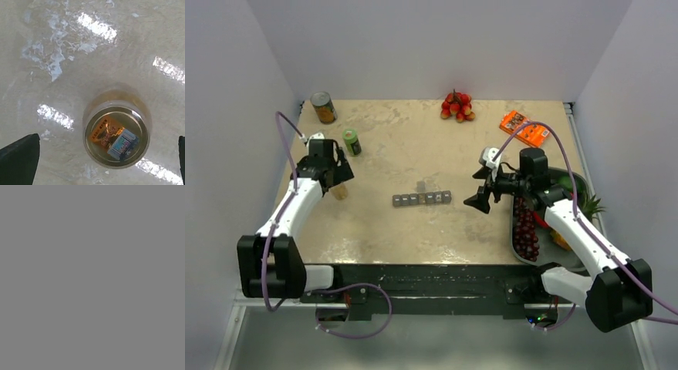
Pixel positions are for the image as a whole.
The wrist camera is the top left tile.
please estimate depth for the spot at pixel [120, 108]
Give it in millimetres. 174 millimetres, roughly.
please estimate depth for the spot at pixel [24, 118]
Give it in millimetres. 246 millimetres, roughly.
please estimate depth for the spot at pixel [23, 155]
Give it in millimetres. 126 millimetres, roughly.
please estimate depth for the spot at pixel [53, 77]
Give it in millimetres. 238 millimetres, roughly.
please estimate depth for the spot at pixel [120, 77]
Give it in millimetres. 230 millimetres, roughly.
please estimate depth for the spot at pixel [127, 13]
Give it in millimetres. 224 millimetres, roughly.
